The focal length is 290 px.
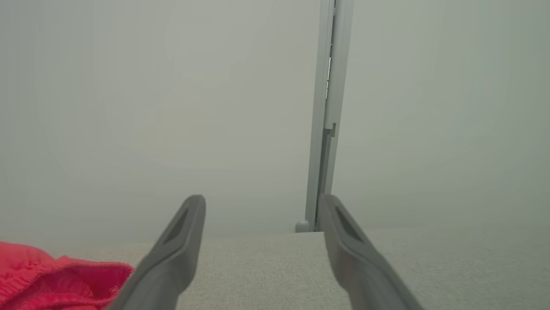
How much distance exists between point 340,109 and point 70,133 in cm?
59.6

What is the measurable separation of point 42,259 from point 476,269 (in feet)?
1.624

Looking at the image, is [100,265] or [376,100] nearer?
[100,265]

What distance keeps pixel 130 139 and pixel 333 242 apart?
0.614 meters

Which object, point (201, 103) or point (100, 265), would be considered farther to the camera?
point (201, 103)

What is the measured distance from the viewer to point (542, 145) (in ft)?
2.661

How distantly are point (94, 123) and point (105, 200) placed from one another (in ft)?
0.572

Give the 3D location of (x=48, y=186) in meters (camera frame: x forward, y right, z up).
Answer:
(0.584, -0.483, -0.068)

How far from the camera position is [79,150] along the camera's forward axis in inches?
22.92

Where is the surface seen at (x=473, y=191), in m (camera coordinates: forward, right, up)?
(0.821, 0.568, -0.105)

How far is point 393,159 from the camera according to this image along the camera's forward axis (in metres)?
0.759

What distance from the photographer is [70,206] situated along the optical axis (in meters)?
0.608

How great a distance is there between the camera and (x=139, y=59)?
568 mm

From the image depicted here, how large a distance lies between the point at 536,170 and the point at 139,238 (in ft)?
3.632

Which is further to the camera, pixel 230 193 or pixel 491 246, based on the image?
pixel 230 193

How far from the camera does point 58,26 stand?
1.680 ft

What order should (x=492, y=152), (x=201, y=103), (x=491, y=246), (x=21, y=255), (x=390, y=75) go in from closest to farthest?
1. (x=21, y=255)
2. (x=491, y=246)
3. (x=201, y=103)
4. (x=390, y=75)
5. (x=492, y=152)

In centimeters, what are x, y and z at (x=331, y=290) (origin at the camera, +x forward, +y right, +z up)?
(32.4, 6.4, -15.5)

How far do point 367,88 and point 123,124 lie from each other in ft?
1.841

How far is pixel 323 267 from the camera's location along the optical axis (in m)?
0.368

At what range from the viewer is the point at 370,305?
65mm

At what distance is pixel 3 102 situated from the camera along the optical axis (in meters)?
0.518

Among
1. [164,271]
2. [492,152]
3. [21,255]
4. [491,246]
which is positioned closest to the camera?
[164,271]
